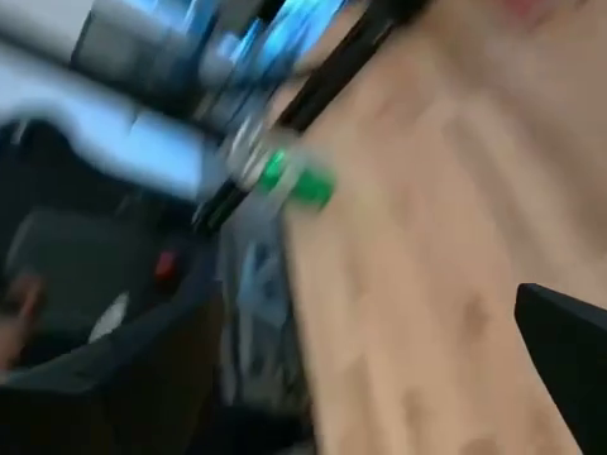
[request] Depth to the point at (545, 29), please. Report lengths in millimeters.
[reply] 404
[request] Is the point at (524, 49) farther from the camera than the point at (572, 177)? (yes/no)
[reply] yes
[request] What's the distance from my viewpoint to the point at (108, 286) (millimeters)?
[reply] 1443
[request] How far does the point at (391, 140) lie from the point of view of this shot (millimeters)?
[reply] 553
